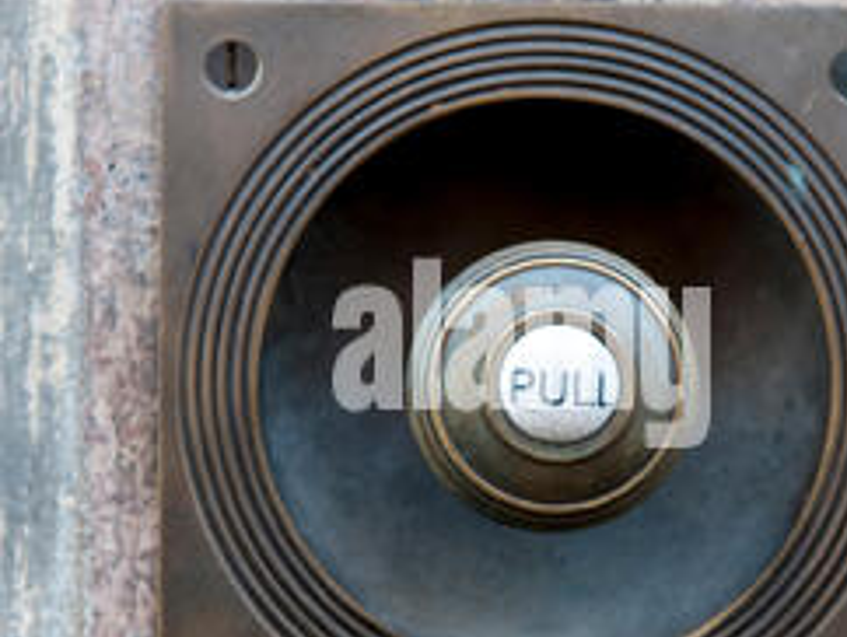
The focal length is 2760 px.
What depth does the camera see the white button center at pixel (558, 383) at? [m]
0.356 metres
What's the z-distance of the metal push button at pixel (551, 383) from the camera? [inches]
14.0 inches
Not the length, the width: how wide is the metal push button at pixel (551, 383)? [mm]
37 millimetres
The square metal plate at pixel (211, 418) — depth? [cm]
36.1 centimetres
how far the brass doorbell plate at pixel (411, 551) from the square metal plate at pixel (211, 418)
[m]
0.033 metres
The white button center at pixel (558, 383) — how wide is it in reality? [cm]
1.6 centimetres
